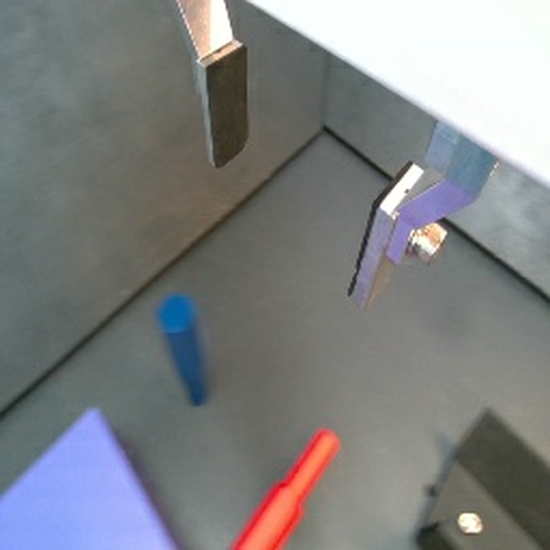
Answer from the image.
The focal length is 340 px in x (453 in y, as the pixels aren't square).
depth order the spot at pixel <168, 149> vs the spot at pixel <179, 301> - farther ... spot at pixel <168, 149>
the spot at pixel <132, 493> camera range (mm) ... 200
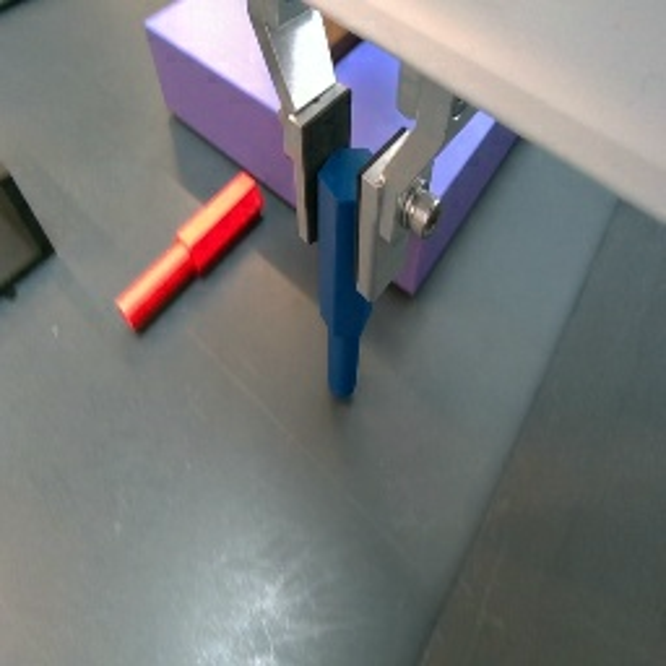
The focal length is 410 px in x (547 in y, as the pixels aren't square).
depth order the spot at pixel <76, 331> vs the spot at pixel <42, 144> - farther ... spot at pixel <42, 144>
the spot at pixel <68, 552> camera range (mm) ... 182
